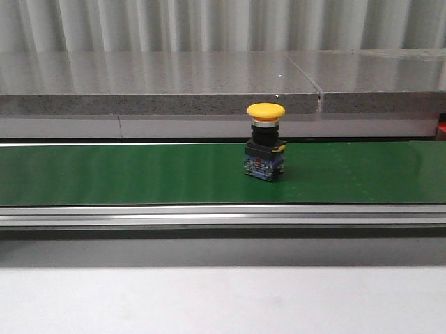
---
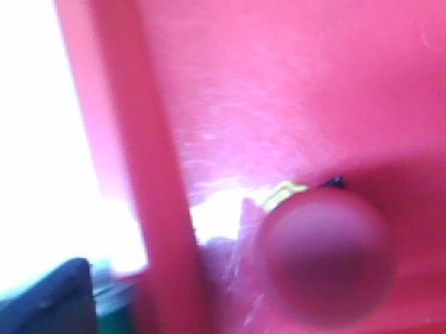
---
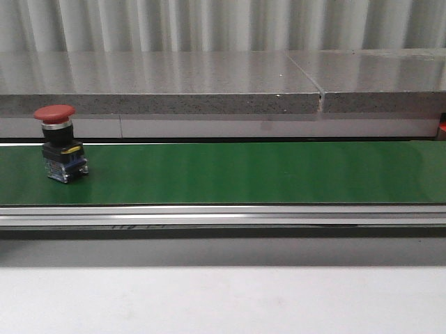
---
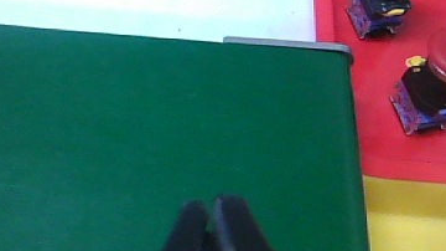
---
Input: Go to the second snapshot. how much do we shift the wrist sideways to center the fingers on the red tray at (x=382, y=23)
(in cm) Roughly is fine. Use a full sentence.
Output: The horizontal offset in the image from the tool tip to the red tray at (x=382, y=23) is 3 centimeters to the right.
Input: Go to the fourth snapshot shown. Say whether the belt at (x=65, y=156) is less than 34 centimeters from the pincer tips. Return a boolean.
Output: true
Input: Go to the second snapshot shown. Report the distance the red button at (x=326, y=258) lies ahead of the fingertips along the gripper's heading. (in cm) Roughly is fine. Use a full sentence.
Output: Measured along the approach axis, the fingertips are short of the red button at (x=326, y=258) by 4 centimeters.
